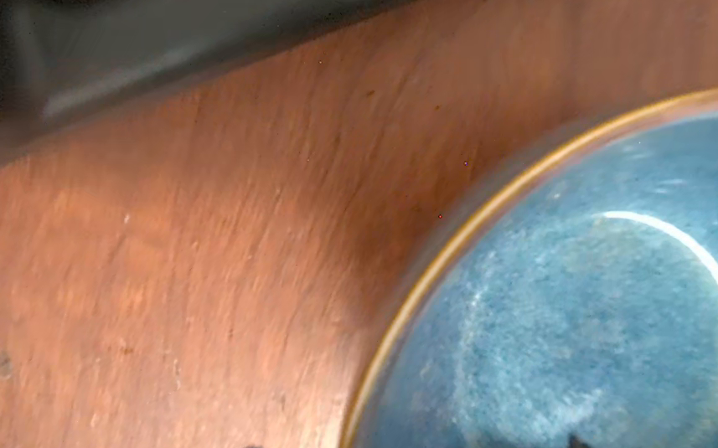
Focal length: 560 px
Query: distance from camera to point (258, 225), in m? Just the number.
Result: 0.15
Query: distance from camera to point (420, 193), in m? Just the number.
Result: 0.15
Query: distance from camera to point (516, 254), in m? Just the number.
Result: 0.15
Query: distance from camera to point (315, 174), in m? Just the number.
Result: 0.15
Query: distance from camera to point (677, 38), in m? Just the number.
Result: 0.15
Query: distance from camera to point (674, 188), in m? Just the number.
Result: 0.14
